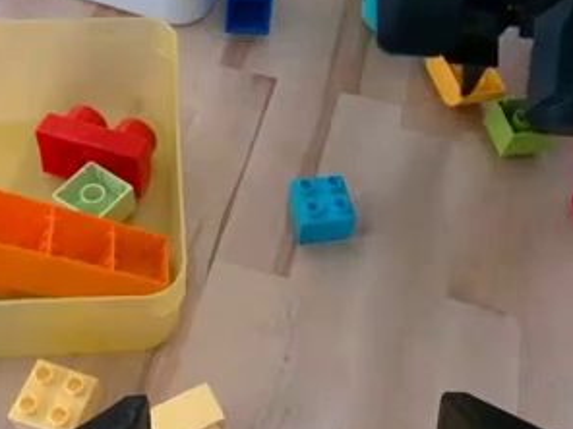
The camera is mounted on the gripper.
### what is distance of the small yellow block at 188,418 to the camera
Roughly 11.0 in from the viewpoint.

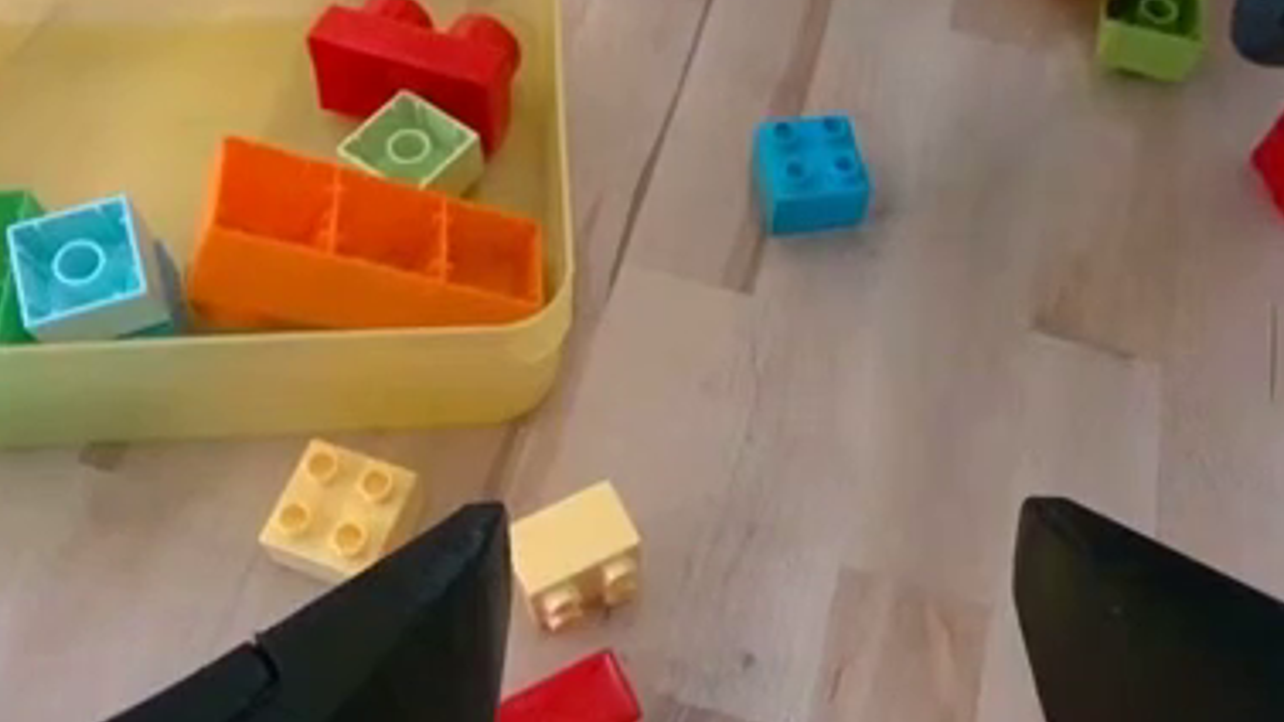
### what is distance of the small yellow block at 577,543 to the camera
Roughly 11.0 in from the viewpoint.

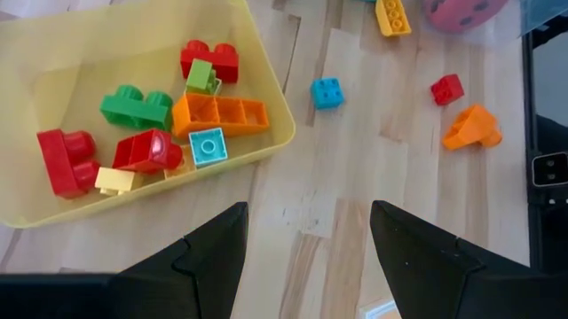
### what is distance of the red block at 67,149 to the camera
Roughly 10.9 in from the viewpoint.

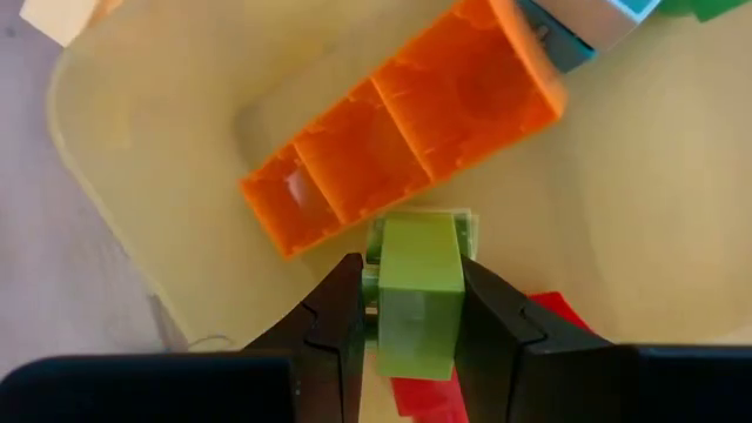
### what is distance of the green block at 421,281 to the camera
Roughly 3.4 in from the viewpoint.

